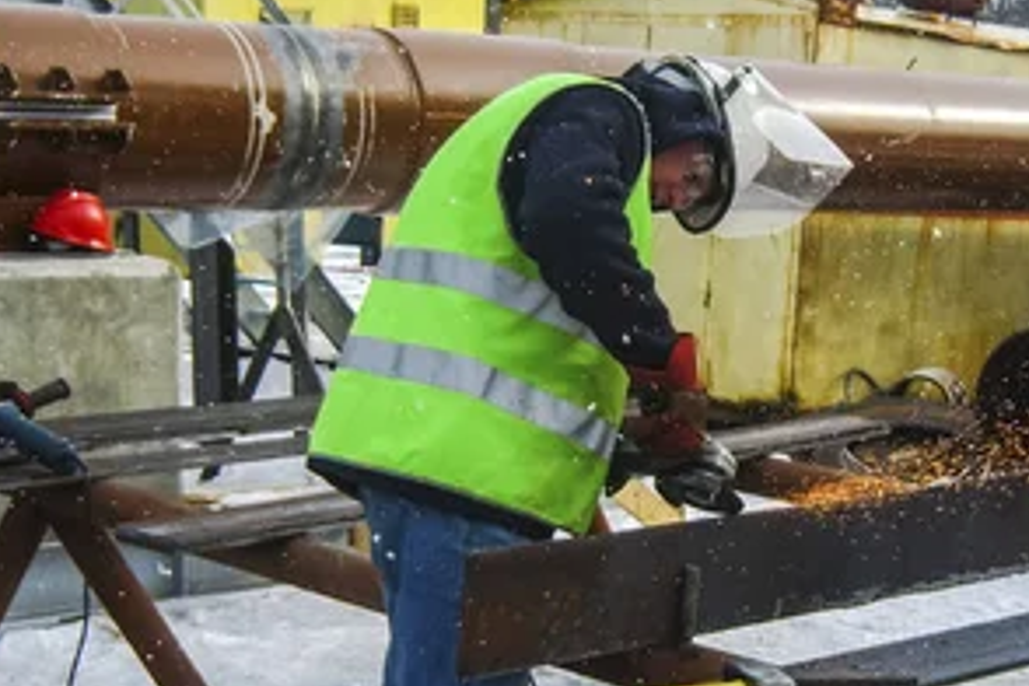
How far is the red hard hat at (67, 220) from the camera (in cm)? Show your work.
Opposite edges: (31, 222), (113, 222)
Actual size ≈ 26.3 cm
Size in pixels = 113 − 31 = 82 px
Focal length ≈ 1910 px
Depth = focal length × actual size / size in pixels = 1910 × 26.3 / 82 = 612.6 cm
